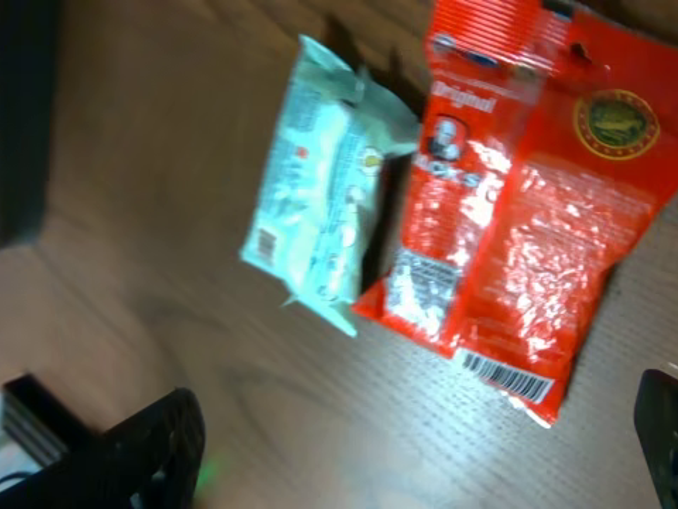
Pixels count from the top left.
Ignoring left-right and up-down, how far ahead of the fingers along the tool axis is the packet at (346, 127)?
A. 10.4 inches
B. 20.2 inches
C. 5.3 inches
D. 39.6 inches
C
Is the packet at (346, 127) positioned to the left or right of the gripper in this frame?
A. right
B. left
B
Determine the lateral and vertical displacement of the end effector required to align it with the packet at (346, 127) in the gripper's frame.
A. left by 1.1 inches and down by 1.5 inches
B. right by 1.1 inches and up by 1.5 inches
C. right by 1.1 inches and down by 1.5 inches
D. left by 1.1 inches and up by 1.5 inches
D
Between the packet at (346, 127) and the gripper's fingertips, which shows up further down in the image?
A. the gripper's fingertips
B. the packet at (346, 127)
A
